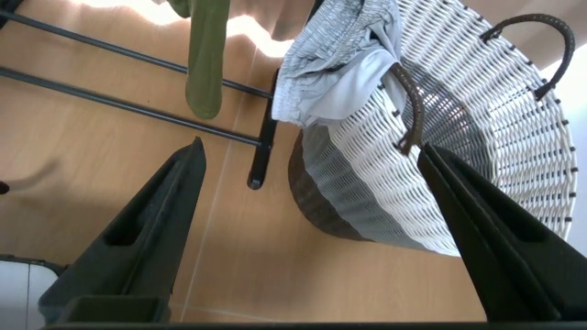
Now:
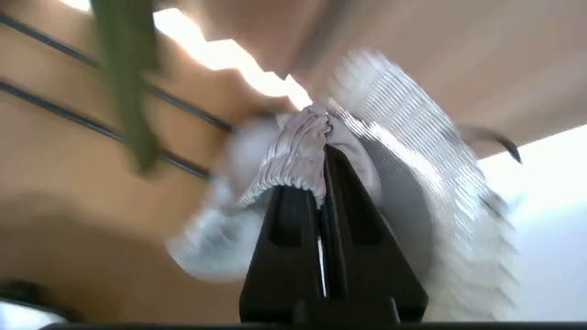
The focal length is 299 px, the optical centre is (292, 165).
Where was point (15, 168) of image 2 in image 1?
[60, 145]
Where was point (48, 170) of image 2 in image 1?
[90, 144]
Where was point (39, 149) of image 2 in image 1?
[79, 125]
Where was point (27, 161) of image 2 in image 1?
[70, 138]
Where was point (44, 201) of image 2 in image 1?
[93, 172]
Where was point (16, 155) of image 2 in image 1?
[58, 133]
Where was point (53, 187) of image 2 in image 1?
[99, 158]
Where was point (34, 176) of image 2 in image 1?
[79, 150]
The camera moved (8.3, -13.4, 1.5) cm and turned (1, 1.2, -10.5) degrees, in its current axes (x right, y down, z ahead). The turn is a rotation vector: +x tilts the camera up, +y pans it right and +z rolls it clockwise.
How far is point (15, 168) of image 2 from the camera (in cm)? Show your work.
Match in image 1: (60, 145)
Lens distortion: too large to triangulate
Depth ≈ 63.0 cm
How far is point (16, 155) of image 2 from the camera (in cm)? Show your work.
Match in image 1: (58, 133)
Lens distortion: too large to triangulate
Depth ≈ 63.5 cm
